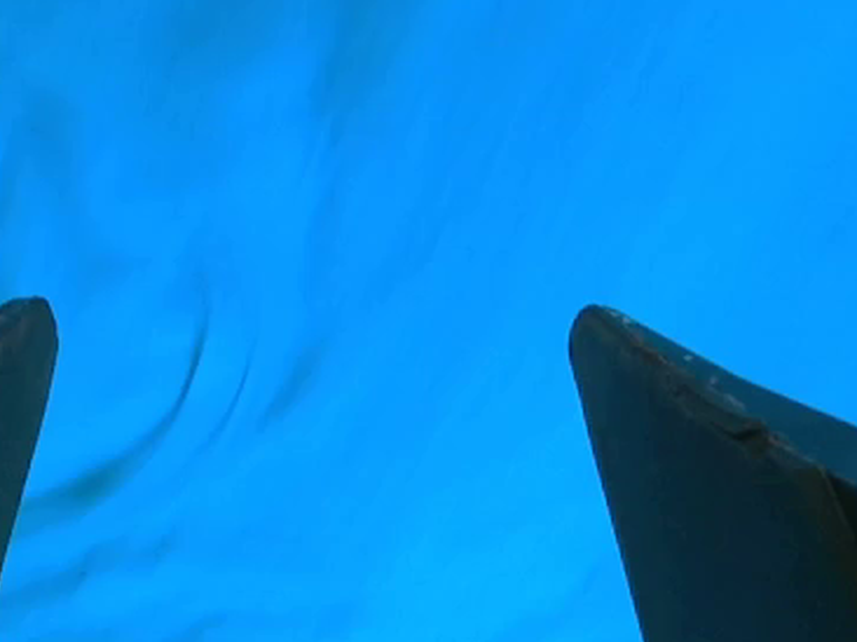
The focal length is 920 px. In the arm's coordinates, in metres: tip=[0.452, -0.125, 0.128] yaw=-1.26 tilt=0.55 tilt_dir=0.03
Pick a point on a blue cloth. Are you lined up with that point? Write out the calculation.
Blue cloth: pixel (350, 8)
Spot straight below the gripper: (249, 141)
Offset right in the picture ≈ 0.026 m
Offset up in the picture ≈ 0.037 m
Picture right, in the arm's axes = (cos(yaw), sin(yaw)) = (cos(-1.26), sin(-1.26)) = (0.306, -0.952)
Picture up, in the arm's axes = (-sin(yaw), cos(yaw)) = (0.952, 0.306)
Move = offset right × picture right + offset up × picture up = 0.026 × (0.306, -0.952) + 0.037 × (0.952, 0.306) = (0.043, -0.013) m
Goal = tip + move = (0.452, -0.125) + (0.043, -0.013) = (0.495, -0.138) m
Distance to move = √(0.043² + (-0.013)²) = 0.045 m
Lined up (within 0.02 m)? 0.045 ≥ 0.02, so no
